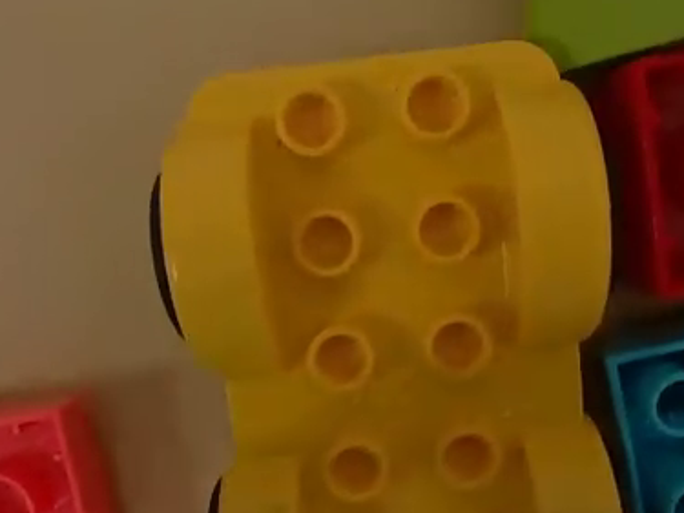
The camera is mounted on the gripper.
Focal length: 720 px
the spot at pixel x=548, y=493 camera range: 9 centimeters
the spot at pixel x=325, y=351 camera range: 10 centimeters
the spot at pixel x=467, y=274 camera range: 10 centimeters
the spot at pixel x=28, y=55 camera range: 12 centimeters
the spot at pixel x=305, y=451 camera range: 10 centimeters
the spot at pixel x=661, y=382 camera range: 10 centimeters
